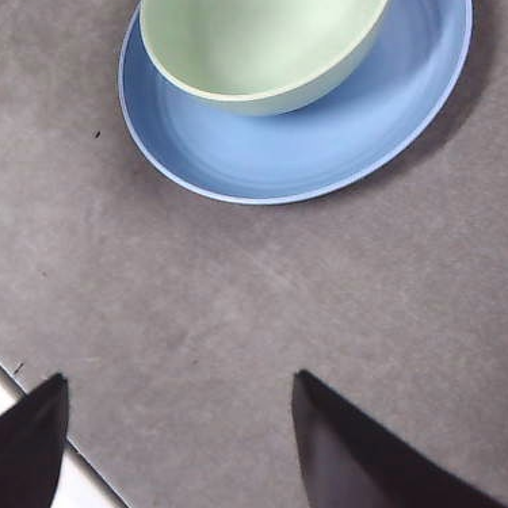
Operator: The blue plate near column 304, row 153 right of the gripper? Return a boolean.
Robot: True
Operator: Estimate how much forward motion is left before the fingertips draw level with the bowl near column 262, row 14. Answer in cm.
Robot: 30.2
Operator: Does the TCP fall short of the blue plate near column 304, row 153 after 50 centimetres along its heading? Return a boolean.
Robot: False
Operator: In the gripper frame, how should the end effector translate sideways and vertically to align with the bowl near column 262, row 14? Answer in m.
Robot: right by 0.052 / up by 0.069
